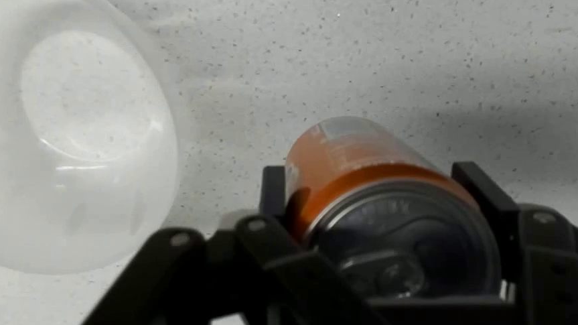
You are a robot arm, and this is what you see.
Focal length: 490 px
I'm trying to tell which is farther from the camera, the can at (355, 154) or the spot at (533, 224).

The can at (355, 154)

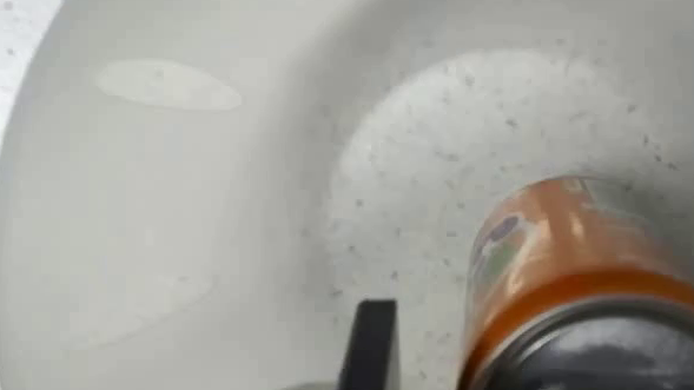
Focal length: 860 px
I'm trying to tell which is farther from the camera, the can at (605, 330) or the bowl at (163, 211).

The bowl

